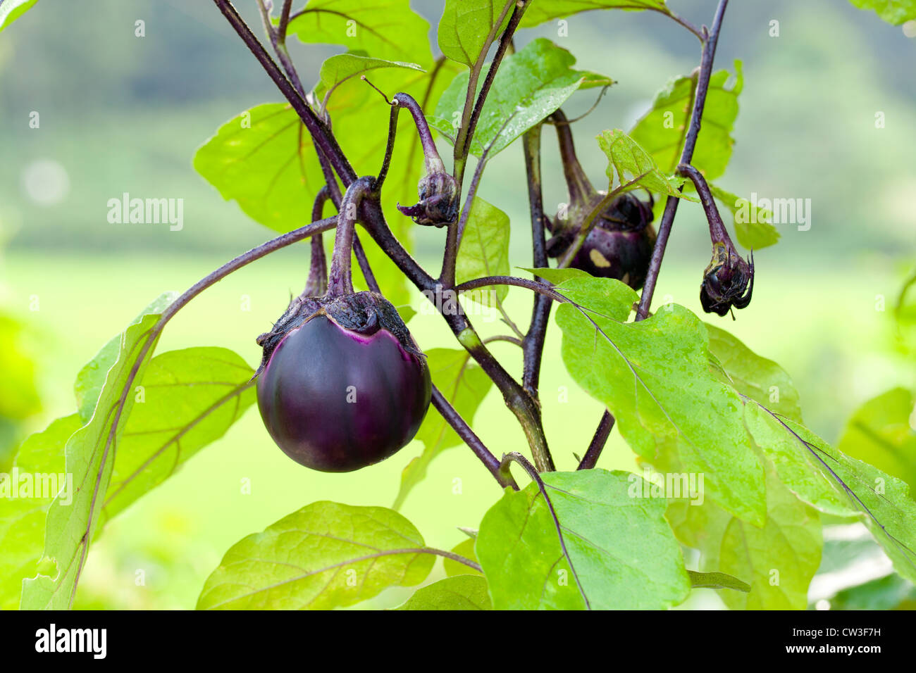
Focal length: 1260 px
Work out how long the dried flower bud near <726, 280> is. 4.6 centimeters
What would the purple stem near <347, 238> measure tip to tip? 6.8 centimeters
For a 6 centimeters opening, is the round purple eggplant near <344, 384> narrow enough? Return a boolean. False
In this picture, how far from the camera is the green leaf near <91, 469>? 72.6 centimeters
